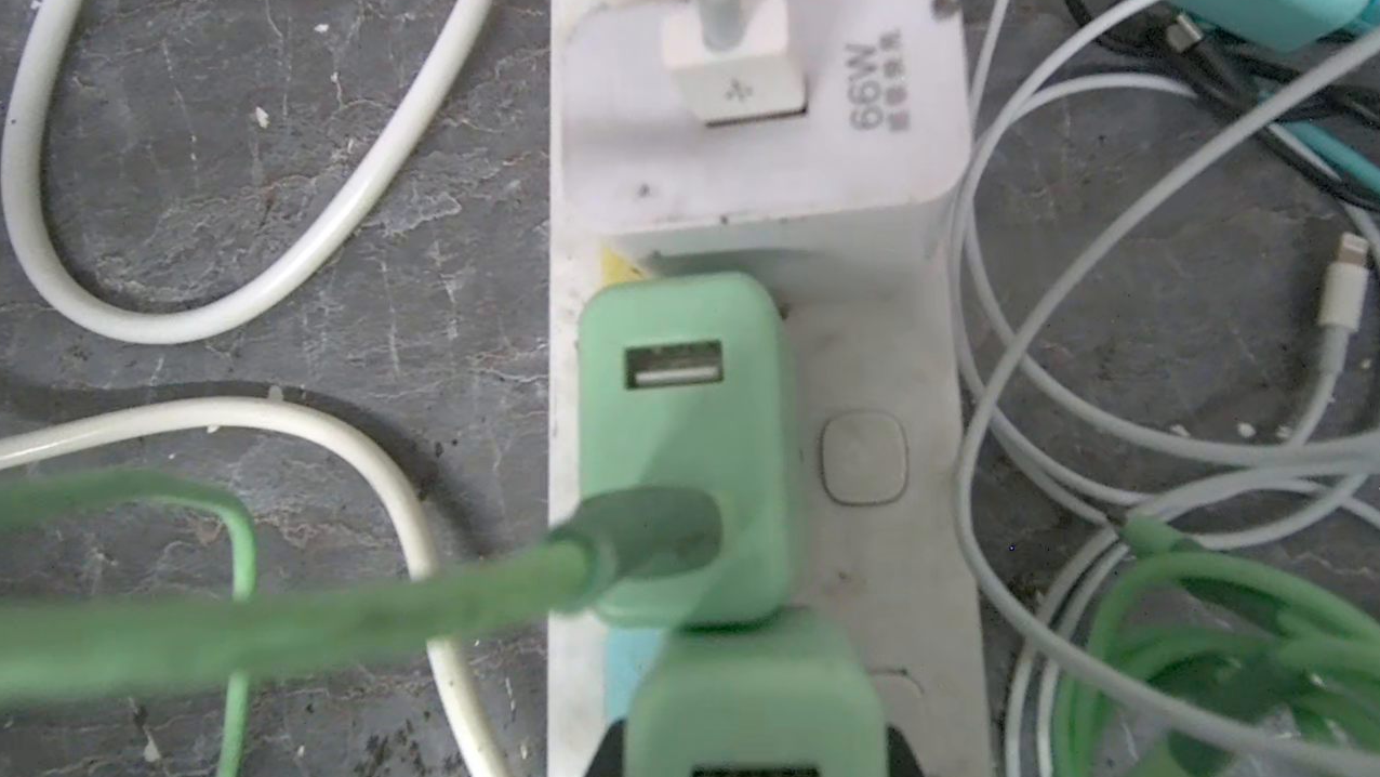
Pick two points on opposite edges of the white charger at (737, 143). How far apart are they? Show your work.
Physical size ≈ 4.9 cm
Edges: (562, 162), (968, 120)
Apparent size = √((968 − 562)² + (162 − 120)²) = 408 px
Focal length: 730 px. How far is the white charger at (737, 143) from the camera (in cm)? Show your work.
Distance = focal length × physical size / apparent size = 730 × 4.9 / 408 = 8.8 cm
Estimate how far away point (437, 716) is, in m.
0.161
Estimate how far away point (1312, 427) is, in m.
0.153
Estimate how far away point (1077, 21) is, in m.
0.169
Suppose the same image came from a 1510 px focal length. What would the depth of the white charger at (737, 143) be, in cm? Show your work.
Distance = focal length × physical size / apparent size = 1510 × 4.9 / 408 = 18.1 cm
